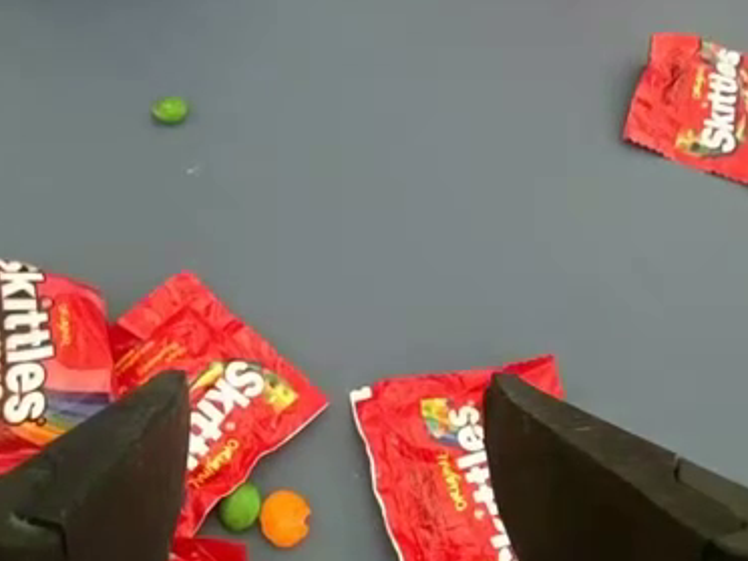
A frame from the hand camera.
Q: how far are the fingertips from the orange candy at (284, 513) (inches)? A rough figure will do. Reply in plain English. -> Looks like 4 inches.
